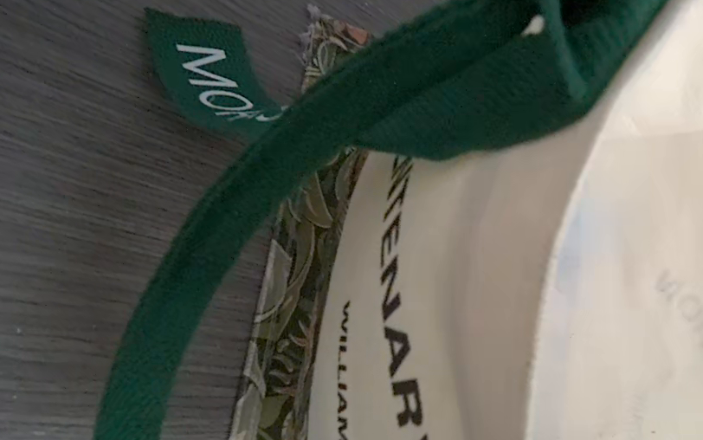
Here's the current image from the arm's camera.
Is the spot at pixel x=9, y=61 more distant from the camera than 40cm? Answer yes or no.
No.
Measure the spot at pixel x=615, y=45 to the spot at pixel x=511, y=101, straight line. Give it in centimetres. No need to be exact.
Measured in 3D, the distance from the spot at pixel x=615, y=45 to the spot at pixel x=511, y=101 is 2cm.
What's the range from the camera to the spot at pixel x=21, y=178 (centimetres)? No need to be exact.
Measured from the camera, the spot at pixel x=21, y=178 is 23cm away.
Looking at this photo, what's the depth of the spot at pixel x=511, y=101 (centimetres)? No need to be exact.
The spot at pixel x=511, y=101 is at a depth of 10cm.
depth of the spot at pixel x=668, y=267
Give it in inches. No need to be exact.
From the lens, the spot at pixel x=668, y=267 is about 10in away.
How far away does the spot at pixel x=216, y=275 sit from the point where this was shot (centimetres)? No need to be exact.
Relative to the camera, the spot at pixel x=216, y=275 sits at a depth of 13cm.
